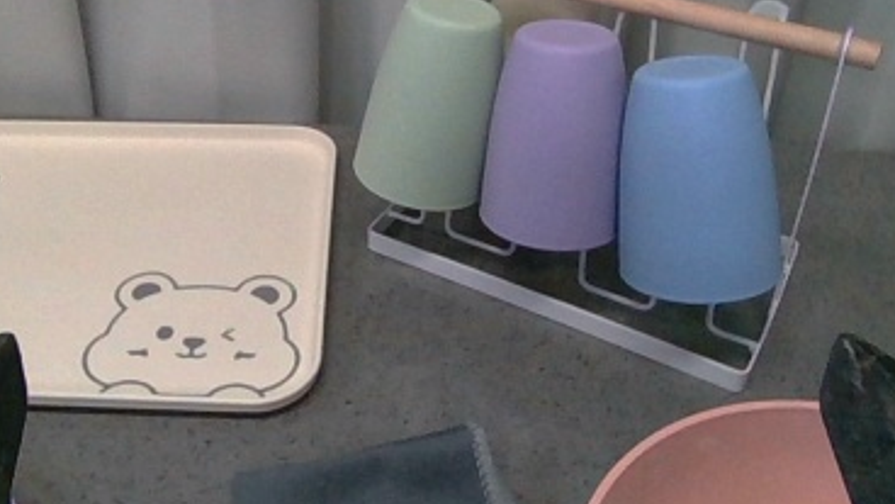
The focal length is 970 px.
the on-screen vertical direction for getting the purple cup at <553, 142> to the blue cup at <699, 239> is down
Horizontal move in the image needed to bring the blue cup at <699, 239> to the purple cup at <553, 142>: left.
